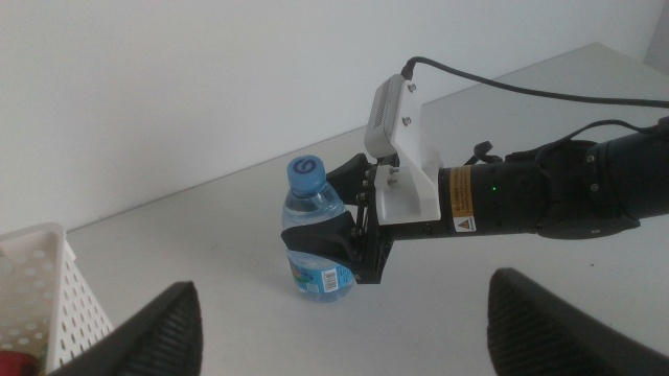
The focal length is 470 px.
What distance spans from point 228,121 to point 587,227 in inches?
16.88

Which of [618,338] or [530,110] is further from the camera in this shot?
[530,110]

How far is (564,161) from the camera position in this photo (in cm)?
32.4

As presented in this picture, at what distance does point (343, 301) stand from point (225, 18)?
33.0 cm

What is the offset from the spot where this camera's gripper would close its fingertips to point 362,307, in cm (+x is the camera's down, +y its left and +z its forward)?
(9.0, -1.9, 36.0)

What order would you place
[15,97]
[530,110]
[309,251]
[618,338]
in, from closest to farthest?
1. [618,338]
2. [309,251]
3. [15,97]
4. [530,110]

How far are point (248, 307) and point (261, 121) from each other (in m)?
0.245

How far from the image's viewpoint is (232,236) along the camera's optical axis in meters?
0.572

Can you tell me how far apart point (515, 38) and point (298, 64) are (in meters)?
0.351

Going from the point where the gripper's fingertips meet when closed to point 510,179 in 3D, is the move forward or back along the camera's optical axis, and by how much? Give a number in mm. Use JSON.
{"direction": "forward", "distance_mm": 221}

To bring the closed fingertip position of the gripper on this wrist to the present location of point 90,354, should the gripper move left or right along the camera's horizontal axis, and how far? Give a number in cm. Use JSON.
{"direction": "left", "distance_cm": 4.7}

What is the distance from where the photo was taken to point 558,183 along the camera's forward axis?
0.324 metres

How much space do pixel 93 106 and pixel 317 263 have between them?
30.6cm

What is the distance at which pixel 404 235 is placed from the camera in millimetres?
381

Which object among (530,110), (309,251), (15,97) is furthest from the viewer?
(530,110)

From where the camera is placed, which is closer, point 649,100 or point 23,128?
point 23,128

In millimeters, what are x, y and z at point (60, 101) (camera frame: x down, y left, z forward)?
(-94, 295, 500)

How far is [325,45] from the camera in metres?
0.585

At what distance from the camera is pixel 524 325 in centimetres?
10.0

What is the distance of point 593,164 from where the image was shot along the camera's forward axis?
0.311 meters

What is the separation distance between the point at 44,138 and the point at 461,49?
544 mm

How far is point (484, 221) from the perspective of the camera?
13.70 inches

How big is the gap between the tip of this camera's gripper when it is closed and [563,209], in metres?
0.254

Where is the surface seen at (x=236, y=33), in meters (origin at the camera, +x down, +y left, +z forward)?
(-0.176, 0.116, 0.533)

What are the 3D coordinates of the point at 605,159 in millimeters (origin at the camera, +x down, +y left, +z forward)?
(-20, -172, 308)

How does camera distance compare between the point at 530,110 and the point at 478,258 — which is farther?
the point at 530,110

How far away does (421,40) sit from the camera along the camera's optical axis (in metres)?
0.641
